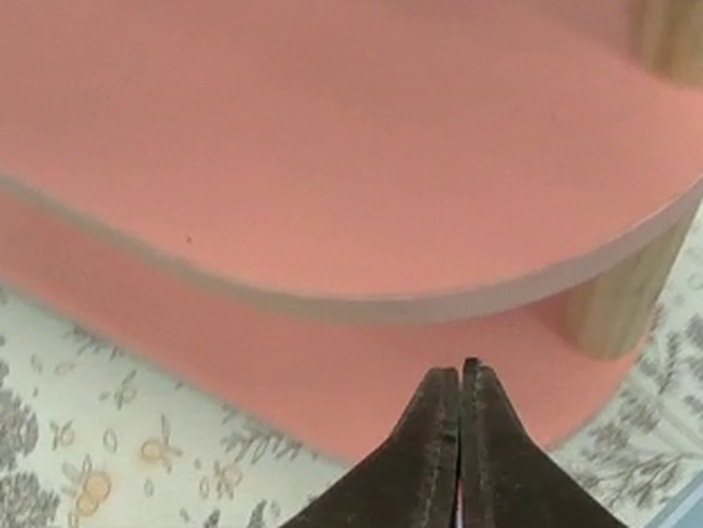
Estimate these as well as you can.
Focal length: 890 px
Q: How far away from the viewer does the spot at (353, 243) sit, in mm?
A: 165 mm.
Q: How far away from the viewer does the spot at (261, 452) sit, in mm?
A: 351 mm.
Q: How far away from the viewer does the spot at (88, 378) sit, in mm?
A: 374 mm.
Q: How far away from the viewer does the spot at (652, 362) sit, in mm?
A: 341 mm.
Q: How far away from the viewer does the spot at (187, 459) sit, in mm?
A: 354 mm.
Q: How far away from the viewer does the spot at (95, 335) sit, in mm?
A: 382 mm.
